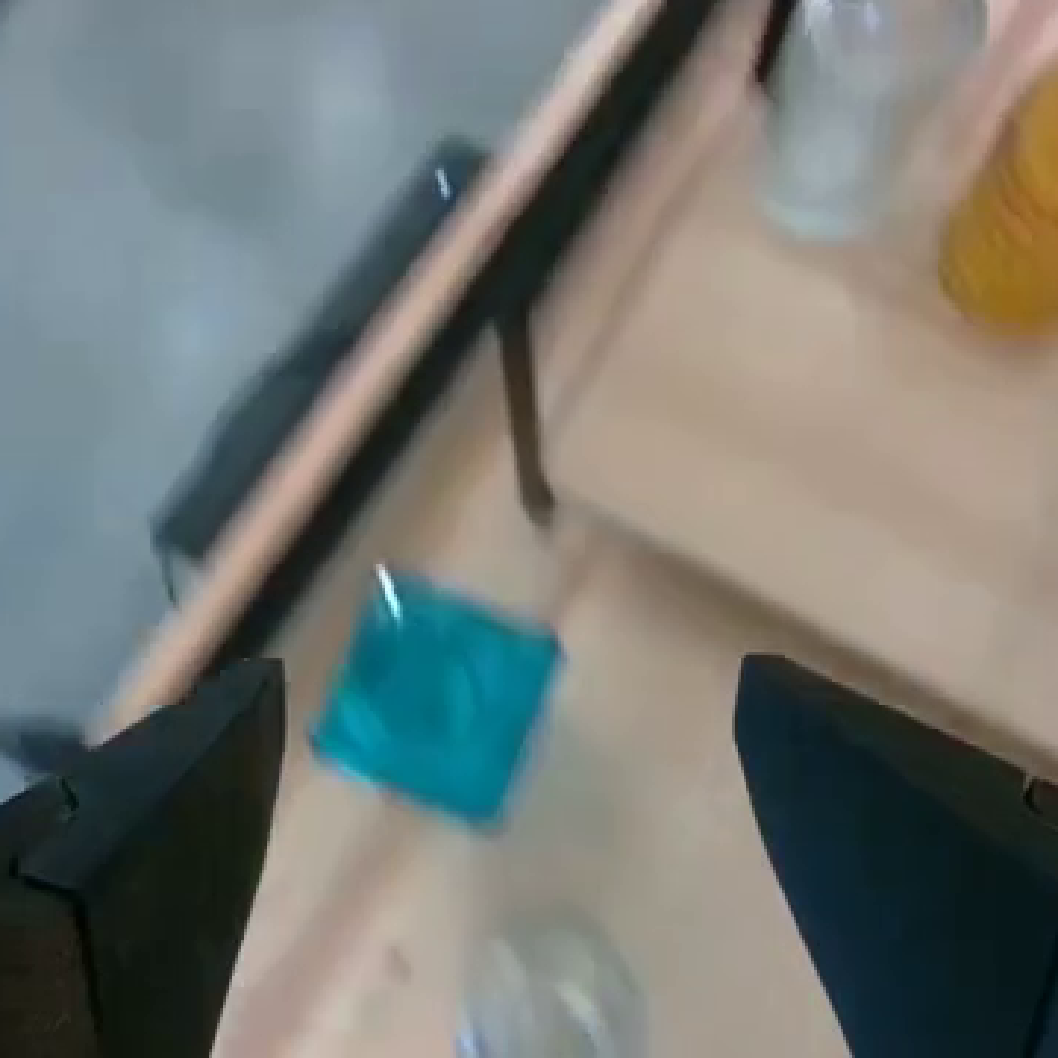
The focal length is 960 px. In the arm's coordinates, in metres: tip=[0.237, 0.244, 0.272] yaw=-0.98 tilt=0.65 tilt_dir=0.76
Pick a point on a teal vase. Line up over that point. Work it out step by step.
Teal vase: at (439, 700)
Going straight down, the gripper lands at: (557, 785)
Gap right in the image ≈ -0.037 m
Gap up in the image ≈ 0.025 m
Image right, in the arm's axes = (cos(yaw), sin(yaw)) = (cos(-0.98), sin(-0.98)) = (0.557, -0.830)
Image up, in the arm's axes = (-sin(yaw), cos(yaw)) = (0.830, 0.557)
Move = gap right × image right + gap up × image up = -0.037 × (0.557, -0.830) + 0.025 × (0.830, 0.557) = (0.000, 0.045) m
New position = tip + move = (0.237, 0.244) + (0.000, 0.045) = (0.237, 0.289) m
Distance to move = √(0.000² + 0.045²) = 0.045 m
Lined up to begin with (within 0.02 m)? 0.045 ≥ 0.02, so no
